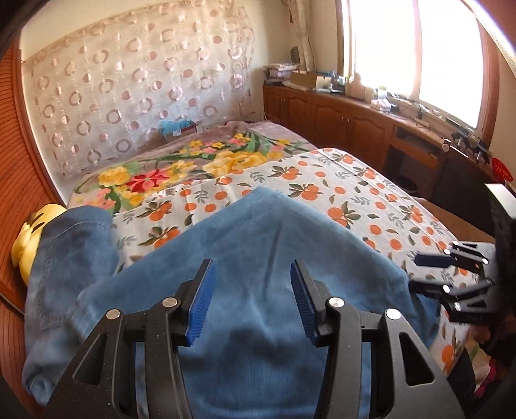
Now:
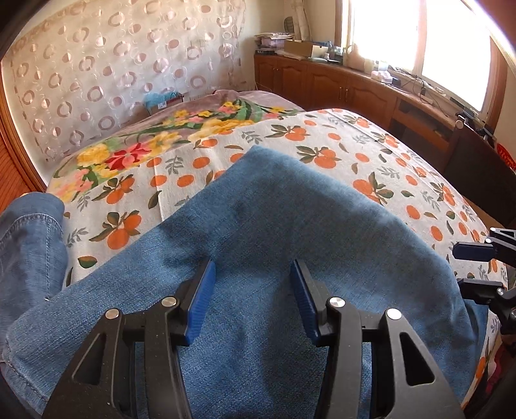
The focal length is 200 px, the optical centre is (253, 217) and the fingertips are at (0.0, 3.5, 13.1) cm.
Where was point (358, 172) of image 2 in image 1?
[334, 202]
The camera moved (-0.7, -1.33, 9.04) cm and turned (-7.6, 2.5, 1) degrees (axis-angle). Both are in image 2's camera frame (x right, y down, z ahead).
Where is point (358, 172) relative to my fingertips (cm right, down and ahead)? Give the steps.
Match in image 1: (334, 202)
Lens distortion: too large to triangulate
Depth ~ 19.7 cm
Right of the camera ~ 11.8 cm
Down from the camera ~ -5.0 cm
From the fingertips = (right, down, depth) - fingertips = (11.8, -5.0, 19.7) - (0.0, 3.5, 13.1) = (11.8, -8.5, 6.6) cm
Is that point where the fingertips would close? no
